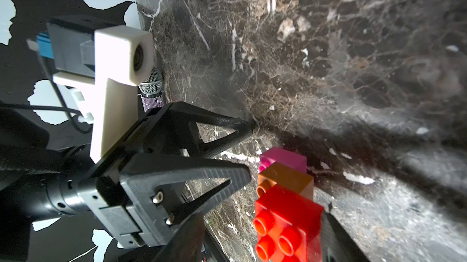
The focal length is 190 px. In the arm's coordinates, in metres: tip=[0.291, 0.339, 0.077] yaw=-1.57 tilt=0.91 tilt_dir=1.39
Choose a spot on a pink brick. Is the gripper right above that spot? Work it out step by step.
Pink brick: at (278, 154)
Spot straight below the gripper: (275, 210)
Gap right in the image ~ -0.036 m
Gap up in the image ~ 0.001 m
Image right, in the arm's axes = (cos(yaw), sin(yaw)) = (cos(-1.57), sin(-1.57)) = (0.001, -1.000)
Image up, in the arm's axes = (-sin(yaw), cos(yaw)) = (1.000, 0.001)
Move = gap right * image right + gap up * image up = -0.036 * (0.001, -1.000) + 0.001 * (1.000, 0.001) = (0.001, 0.036) m
New position = tip + move = (0.291, 0.339) + (0.001, 0.036) = (0.292, 0.375) m
Length of the move = sqrt(0.001**2 + 0.036**2) = 0.036 m
Lined up (within 0.02 m)? 0.036 >= 0.02, so no
